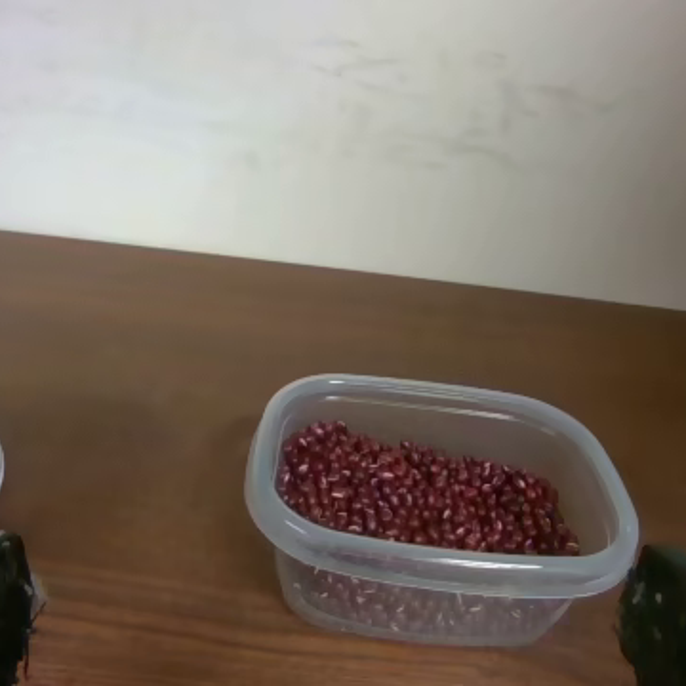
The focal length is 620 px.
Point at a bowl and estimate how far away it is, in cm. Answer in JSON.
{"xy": [385, 589], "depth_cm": 24.1}
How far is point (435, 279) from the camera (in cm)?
63.1
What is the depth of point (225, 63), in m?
0.537
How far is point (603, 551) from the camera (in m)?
0.235
